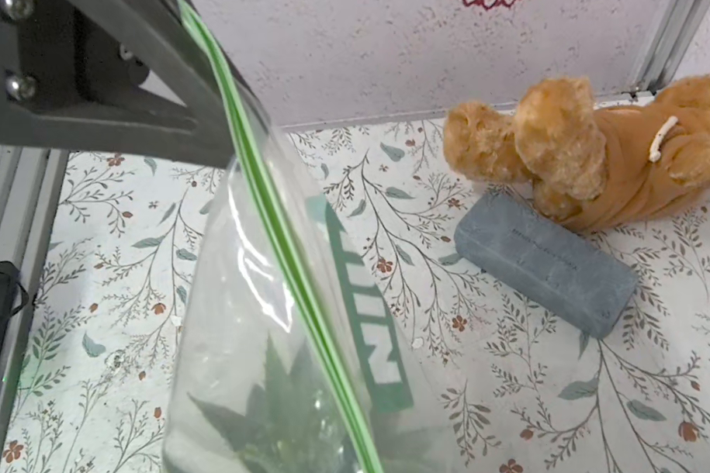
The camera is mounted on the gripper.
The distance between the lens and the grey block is 472mm.
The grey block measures 71mm across.
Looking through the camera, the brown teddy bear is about 448mm away.
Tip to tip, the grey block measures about 160mm.
